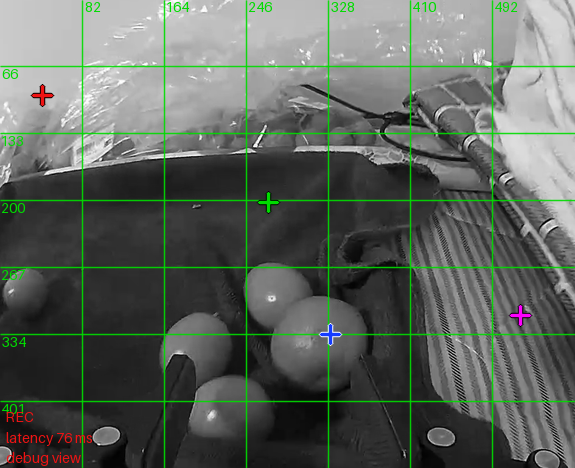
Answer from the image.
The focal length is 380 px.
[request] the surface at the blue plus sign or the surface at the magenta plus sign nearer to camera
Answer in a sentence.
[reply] The surface at the blue plus sign sits closer.
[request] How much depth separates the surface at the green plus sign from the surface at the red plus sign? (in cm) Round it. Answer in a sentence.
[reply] The surface at the red plus sign sits 13 centimeters further back.
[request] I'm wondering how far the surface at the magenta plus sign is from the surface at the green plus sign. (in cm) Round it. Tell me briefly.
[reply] About 18 centimeters apart.
